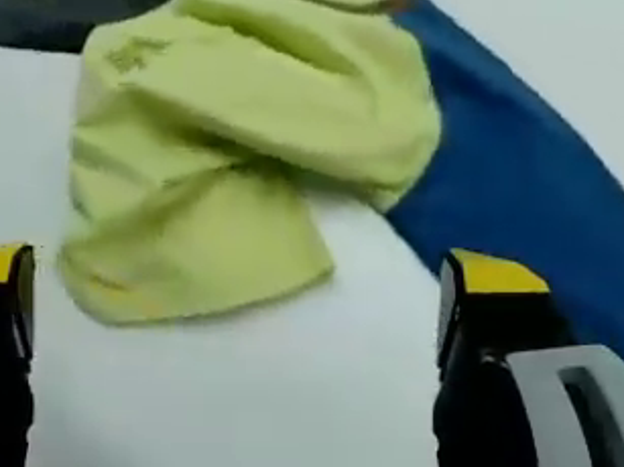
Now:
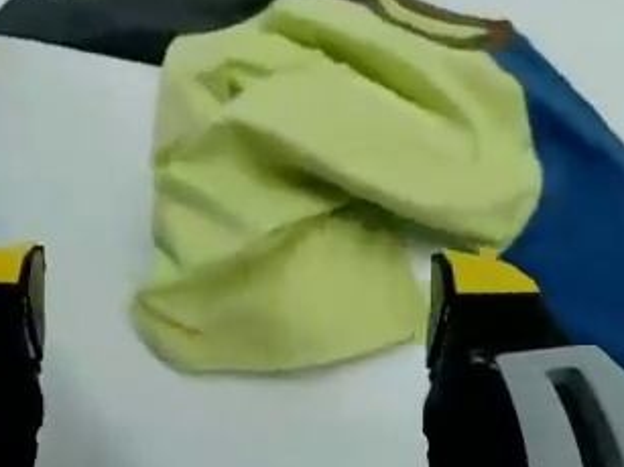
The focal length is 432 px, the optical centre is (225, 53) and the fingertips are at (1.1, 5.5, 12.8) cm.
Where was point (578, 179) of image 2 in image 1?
[485, 126]
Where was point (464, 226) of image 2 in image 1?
[363, 173]
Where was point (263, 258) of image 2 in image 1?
[168, 211]
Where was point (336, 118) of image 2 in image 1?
[233, 83]
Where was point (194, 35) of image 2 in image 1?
[112, 23]
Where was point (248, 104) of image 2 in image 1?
[146, 74]
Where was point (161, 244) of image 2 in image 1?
[78, 206]
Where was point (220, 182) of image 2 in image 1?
[123, 143]
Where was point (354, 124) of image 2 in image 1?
[252, 88]
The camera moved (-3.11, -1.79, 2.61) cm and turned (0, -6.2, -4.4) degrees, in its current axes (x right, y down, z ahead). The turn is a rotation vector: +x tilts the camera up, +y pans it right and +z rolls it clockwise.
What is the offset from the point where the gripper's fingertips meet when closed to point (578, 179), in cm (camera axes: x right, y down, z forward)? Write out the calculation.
Match in image 1: (485, 126)
Lens distortion: too large to triangulate
Depth ≈ 18.1 cm
Right of the camera ≈ 20.5 cm
Down from the camera ≈ 7.3 cm
Offset = (right, down, depth) - fingertips = (20.5, 7.3, 18.1) - (1.1, 5.5, 12.8) = (19.4, 1.8, 5.3) cm
Between the fingers? no
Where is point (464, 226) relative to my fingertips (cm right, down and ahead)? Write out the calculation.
Match in image 1: (363, 173)
Lens distortion: too large to triangulate
Depth ≈ 18.0 cm
Right of the camera ≈ 12.0 cm
Down from the camera ≈ 8.7 cm
Offset = (right, down, depth) - fingertips = (12.0, 8.7, 18.0) - (1.1, 5.5, 12.8) = (10.9, 3.2, 5.2) cm
Between the fingers? no
